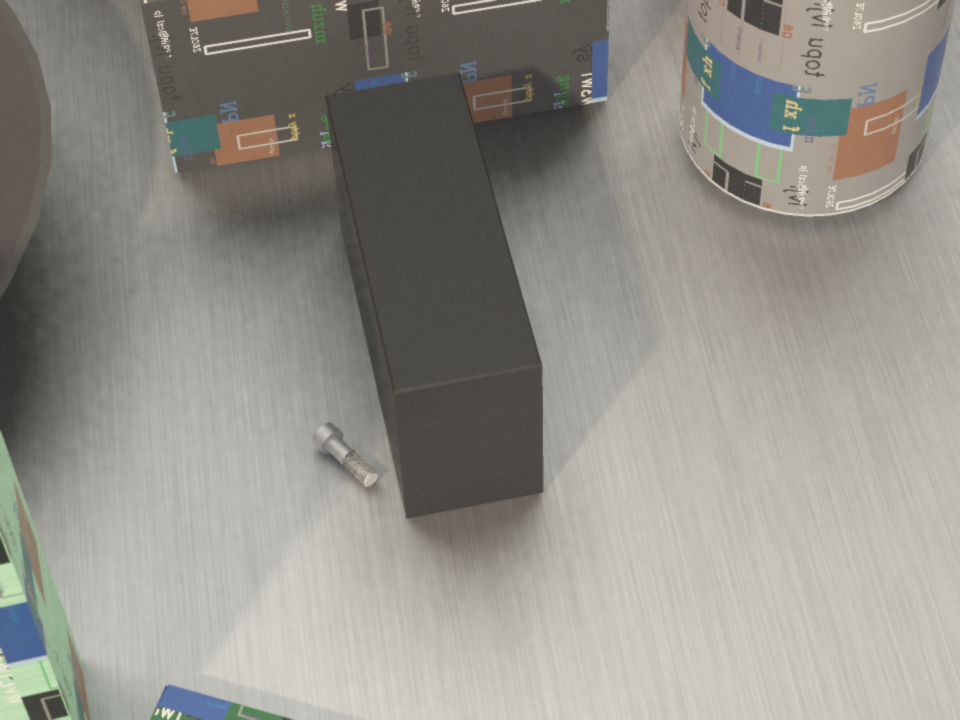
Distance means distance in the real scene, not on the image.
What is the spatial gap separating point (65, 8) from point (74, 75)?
30 mm

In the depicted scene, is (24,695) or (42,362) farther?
(42,362)

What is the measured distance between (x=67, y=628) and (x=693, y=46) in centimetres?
23.7

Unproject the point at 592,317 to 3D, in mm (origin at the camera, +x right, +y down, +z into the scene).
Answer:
(32, -12, 626)

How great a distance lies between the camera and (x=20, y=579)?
45.8 centimetres

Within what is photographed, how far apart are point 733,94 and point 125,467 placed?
0.20 m

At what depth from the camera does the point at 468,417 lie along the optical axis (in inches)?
21.87

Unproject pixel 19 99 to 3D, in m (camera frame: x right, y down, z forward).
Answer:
(-0.132, -0.075, 0.633)

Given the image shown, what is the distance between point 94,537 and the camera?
58.7cm

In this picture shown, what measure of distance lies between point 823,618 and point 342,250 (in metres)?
0.18

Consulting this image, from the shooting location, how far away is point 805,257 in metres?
0.64

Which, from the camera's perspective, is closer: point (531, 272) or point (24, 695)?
point (24, 695)

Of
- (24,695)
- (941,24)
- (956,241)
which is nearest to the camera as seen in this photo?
(24,695)

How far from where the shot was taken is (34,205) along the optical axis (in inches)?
23.50

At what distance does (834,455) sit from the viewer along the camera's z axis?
59.6 centimetres

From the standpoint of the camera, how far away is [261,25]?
62.1 cm

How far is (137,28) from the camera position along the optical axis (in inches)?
27.54

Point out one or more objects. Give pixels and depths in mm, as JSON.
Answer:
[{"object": "block", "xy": [437, 296], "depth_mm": 558}]
